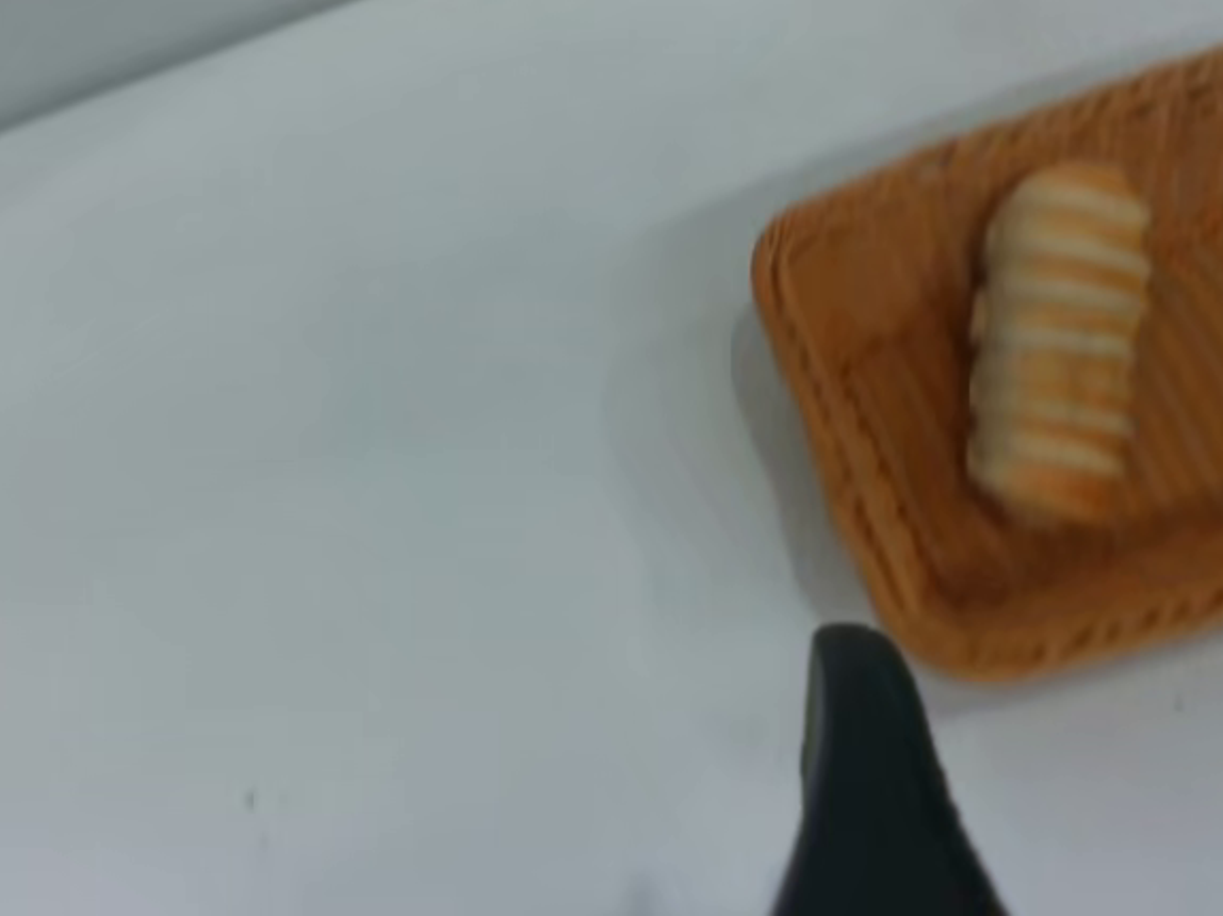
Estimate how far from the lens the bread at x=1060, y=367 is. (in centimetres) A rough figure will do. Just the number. 51
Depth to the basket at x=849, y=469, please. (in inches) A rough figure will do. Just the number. 19
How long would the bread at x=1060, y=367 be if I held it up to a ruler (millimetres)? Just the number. 146
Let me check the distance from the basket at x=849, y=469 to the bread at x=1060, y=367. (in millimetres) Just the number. 101
